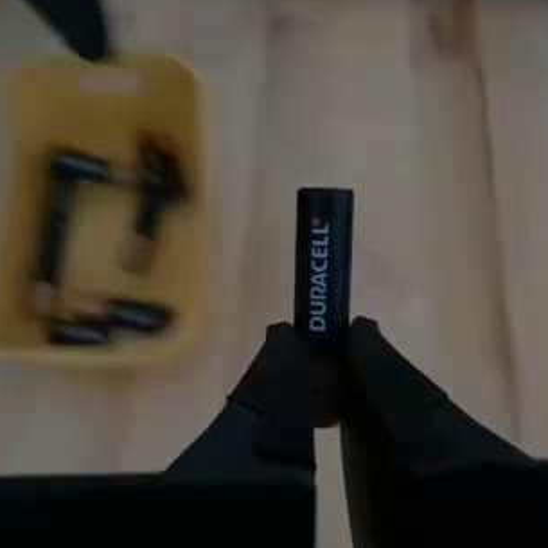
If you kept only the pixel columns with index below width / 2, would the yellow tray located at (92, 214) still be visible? Yes
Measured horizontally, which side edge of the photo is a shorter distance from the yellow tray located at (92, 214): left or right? Left
